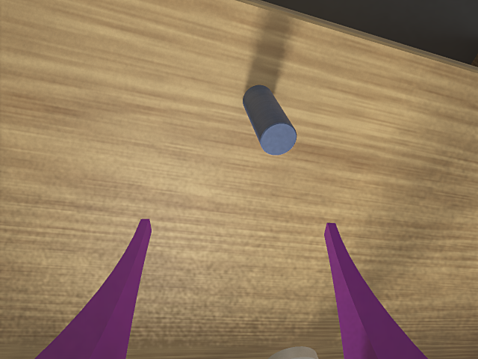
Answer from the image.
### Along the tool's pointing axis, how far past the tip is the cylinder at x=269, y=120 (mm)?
108 mm

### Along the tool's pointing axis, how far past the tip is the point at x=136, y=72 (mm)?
153 mm

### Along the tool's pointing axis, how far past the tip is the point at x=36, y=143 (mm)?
134 mm

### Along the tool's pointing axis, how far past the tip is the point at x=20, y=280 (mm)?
113 mm

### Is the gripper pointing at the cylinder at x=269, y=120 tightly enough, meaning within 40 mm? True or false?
True

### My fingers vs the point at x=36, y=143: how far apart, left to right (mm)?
168 mm left

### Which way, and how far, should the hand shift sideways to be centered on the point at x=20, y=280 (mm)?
232 mm left

